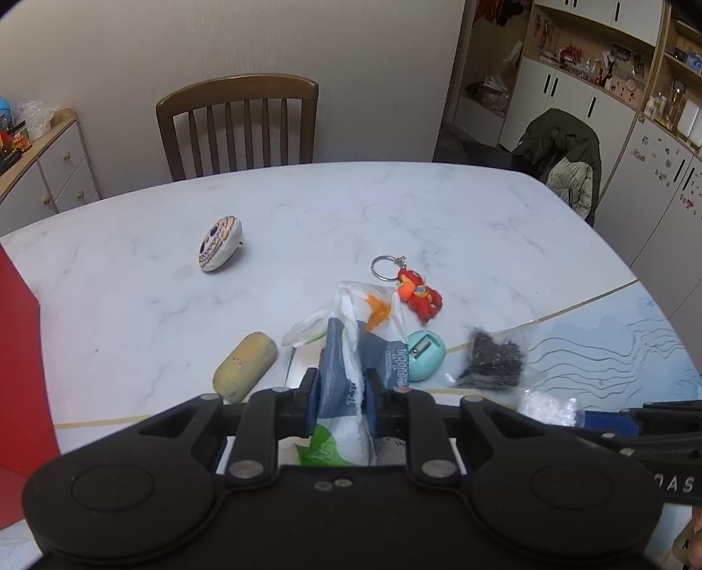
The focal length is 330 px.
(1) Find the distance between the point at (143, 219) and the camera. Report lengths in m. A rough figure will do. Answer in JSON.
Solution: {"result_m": 0.32}
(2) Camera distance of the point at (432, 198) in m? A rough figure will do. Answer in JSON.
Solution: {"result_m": 0.39}
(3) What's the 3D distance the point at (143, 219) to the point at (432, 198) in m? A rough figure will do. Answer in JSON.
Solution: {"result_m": 0.35}
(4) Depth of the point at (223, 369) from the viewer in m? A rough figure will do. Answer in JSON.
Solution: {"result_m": 0.20}
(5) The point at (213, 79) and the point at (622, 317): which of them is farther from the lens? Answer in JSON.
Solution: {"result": "point at (213, 79)"}
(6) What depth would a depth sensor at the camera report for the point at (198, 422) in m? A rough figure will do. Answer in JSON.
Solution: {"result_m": 0.08}
